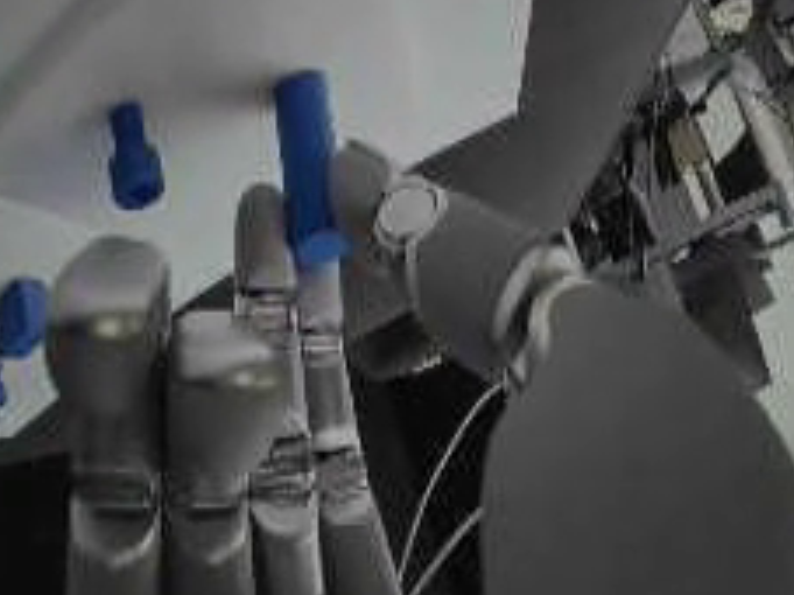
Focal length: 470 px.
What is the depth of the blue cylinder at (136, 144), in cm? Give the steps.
Actual size ~ 2.3 cm
Endpoints: (136, 103), (136, 208)
Size in the image = 208 - 103 = 105 px
Depth = focal length * actual size / size in the image = 470 * 2.3 / 105 = 10.3 cm
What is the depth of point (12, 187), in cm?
10.2
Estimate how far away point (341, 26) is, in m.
0.124
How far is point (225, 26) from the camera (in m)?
0.102
